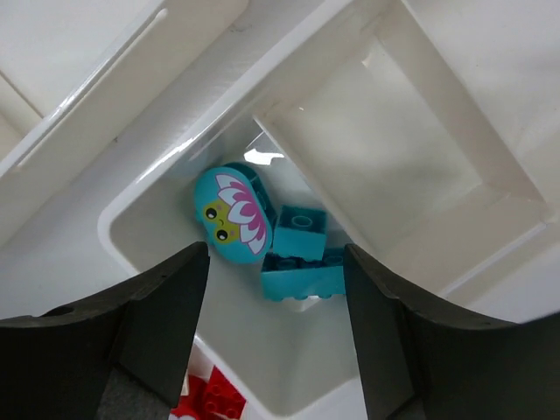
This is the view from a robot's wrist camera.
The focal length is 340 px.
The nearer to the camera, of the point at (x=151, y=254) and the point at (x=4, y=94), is the point at (x=151, y=254).
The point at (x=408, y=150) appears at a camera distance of 22.7 cm.
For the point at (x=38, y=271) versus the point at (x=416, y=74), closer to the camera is the point at (x=416, y=74).
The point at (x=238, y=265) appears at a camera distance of 23.6 cm.
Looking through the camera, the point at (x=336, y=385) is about 16.7 cm away.
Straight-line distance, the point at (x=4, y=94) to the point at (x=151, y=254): 17.0 cm.
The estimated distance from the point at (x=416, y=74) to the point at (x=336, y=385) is 18.3 cm.
